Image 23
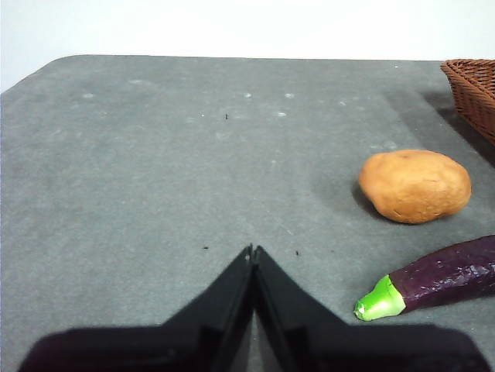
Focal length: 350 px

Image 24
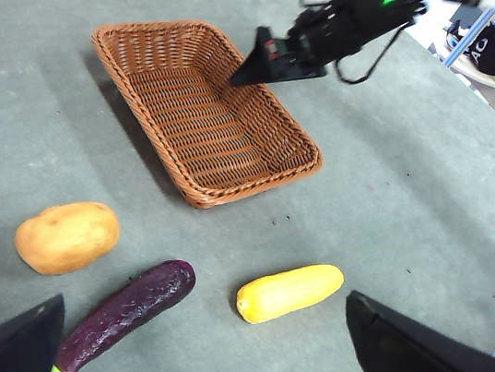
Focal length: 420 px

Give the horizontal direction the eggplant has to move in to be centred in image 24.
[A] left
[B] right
B
